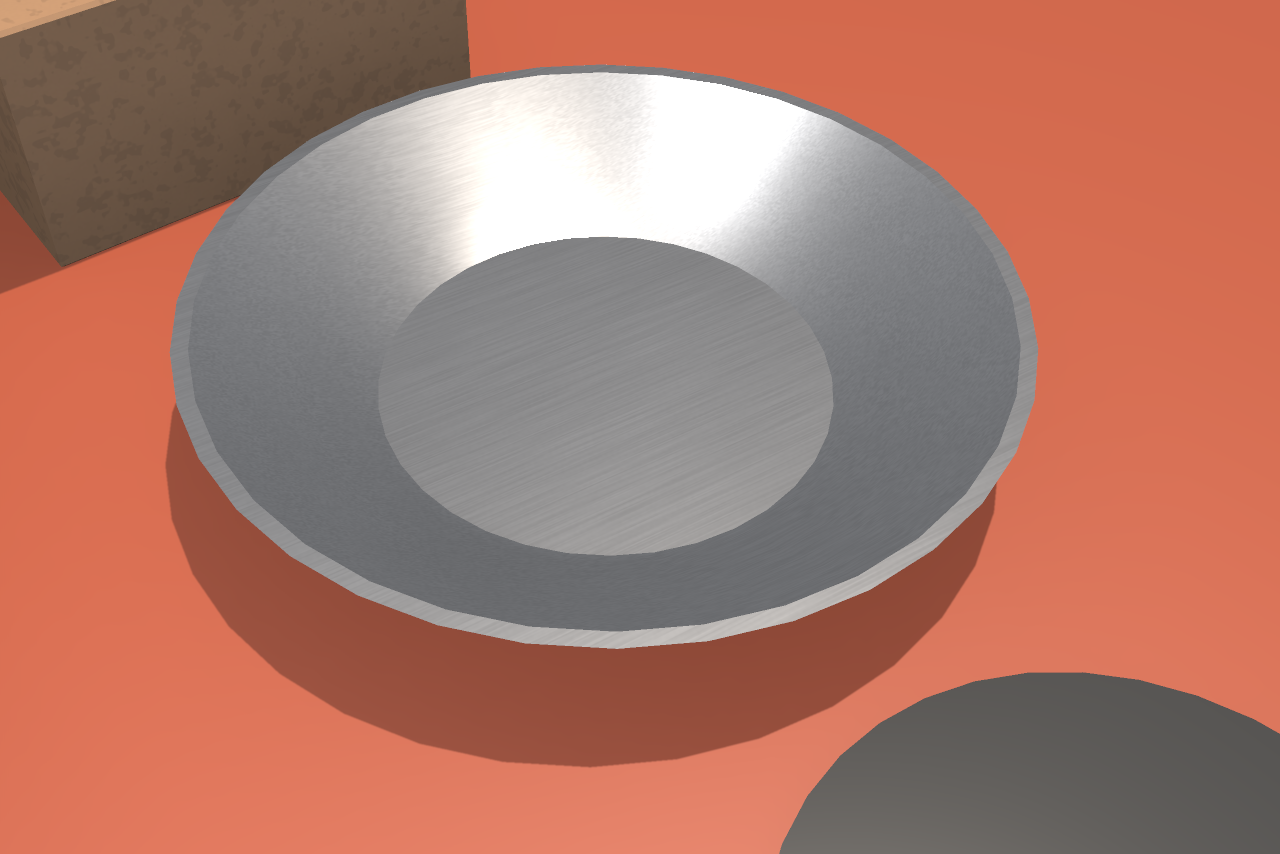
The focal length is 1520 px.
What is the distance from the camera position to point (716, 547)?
9.96 inches

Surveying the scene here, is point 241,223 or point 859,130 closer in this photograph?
point 241,223

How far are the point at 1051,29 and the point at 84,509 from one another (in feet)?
0.84

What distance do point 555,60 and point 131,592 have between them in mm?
174

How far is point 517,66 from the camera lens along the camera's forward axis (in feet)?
1.19

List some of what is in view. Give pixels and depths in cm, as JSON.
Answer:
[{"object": "plate", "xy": [604, 356], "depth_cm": 28.7}]

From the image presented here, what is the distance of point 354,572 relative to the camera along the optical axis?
0.23 metres

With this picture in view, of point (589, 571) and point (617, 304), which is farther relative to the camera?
point (617, 304)

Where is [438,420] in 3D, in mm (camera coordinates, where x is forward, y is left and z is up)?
(275, 36, 1)

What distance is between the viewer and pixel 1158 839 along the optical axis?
0.22m

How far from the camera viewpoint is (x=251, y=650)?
243 millimetres

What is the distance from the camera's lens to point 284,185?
292mm

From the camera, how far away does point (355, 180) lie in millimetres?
300

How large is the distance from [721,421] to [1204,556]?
0.09 metres

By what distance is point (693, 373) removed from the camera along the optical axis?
285 mm

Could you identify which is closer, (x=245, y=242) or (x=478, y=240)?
(x=245, y=242)

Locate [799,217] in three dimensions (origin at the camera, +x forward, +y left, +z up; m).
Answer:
(0.306, -0.032, 0.042)

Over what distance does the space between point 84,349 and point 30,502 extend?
1.53 inches
